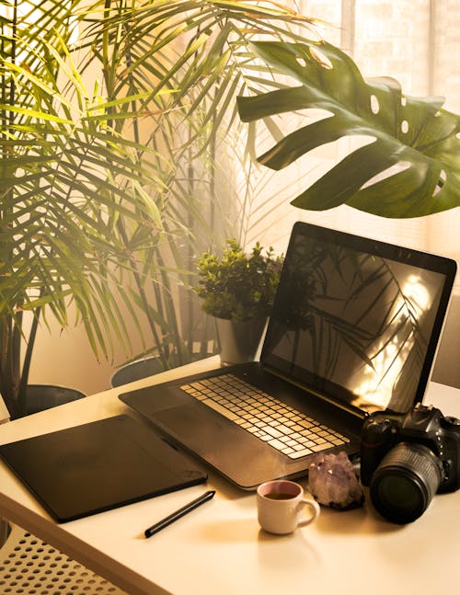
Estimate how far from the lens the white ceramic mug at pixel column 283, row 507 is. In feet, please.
4.8
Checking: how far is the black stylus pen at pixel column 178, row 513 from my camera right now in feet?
5.0
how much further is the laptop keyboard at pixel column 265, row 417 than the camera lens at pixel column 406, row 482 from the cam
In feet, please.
0.9
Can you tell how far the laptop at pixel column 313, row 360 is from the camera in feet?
6.1
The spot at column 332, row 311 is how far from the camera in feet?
6.0
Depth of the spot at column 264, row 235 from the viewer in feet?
8.9
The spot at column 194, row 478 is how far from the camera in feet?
5.3
